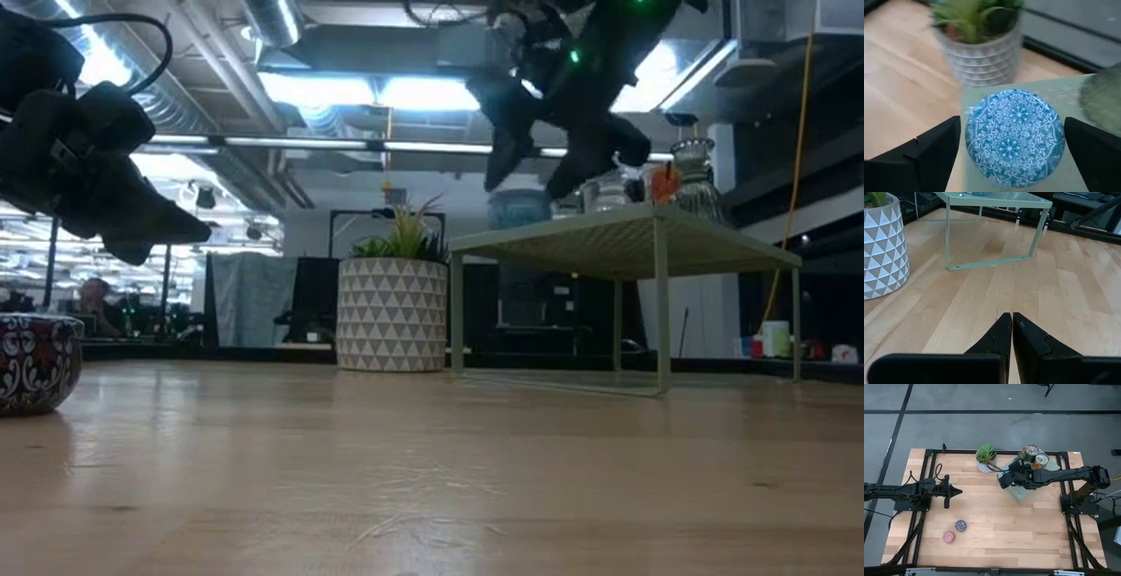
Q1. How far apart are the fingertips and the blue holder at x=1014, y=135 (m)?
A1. 0.017 m

